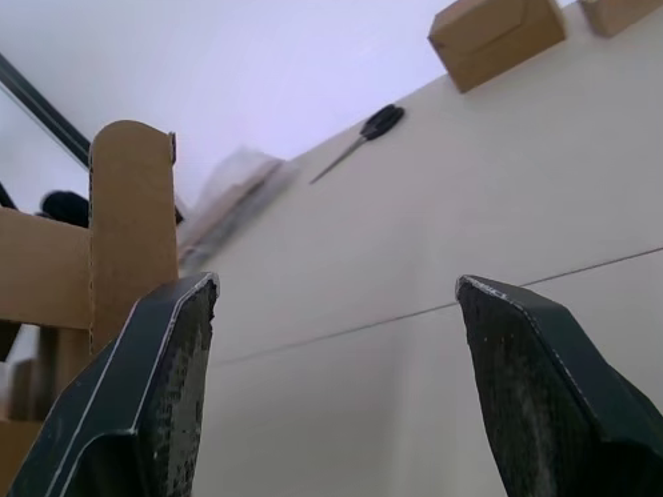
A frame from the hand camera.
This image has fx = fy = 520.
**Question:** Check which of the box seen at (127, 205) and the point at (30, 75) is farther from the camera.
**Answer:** The point at (30, 75).

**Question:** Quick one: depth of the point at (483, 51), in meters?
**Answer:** About 0.499 m.

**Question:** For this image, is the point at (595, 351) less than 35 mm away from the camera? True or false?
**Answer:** False.

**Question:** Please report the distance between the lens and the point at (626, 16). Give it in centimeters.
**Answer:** About 40.8 cm.

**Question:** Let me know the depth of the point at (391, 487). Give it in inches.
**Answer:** About 8.8 in.

